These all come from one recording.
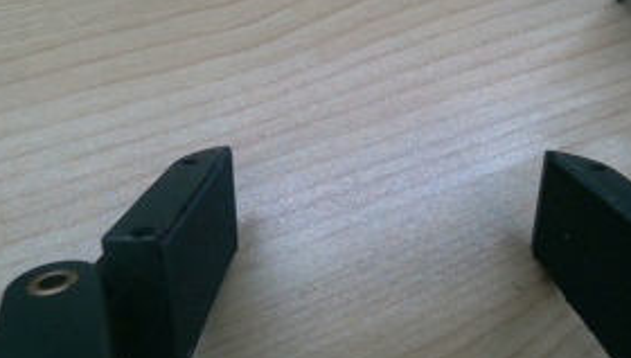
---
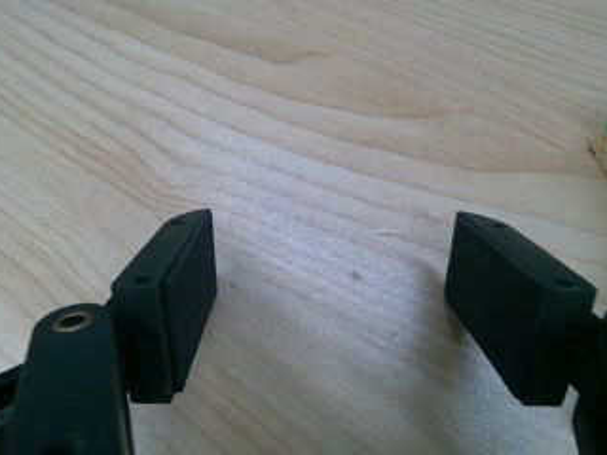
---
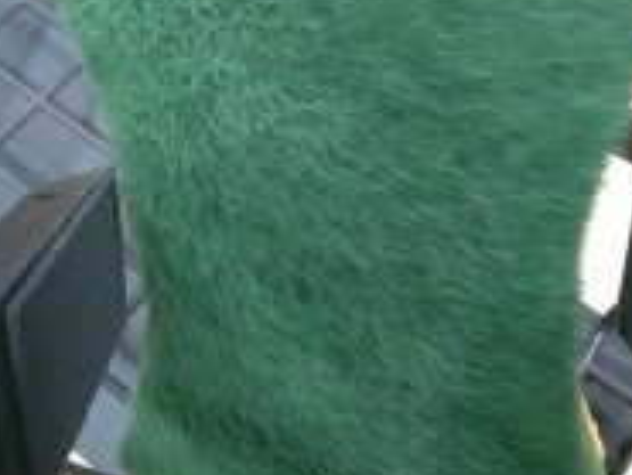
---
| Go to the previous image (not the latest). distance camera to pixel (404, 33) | 160 millimetres. |
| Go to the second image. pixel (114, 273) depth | 109 millimetres. |
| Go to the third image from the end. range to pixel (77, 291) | 64 millimetres. |
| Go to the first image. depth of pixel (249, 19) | 138 millimetres. |
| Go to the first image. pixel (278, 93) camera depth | 127 millimetres. |
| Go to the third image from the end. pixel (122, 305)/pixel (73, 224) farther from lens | Pixel (73, 224). |
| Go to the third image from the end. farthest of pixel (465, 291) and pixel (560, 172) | Pixel (465, 291). |
